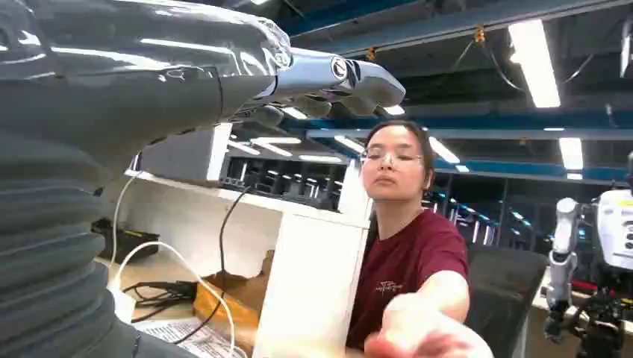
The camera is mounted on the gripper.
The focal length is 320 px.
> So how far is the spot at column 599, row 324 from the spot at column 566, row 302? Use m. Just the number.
0.149
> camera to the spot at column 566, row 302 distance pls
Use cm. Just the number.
165.7
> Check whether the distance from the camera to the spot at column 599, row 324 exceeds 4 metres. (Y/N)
N
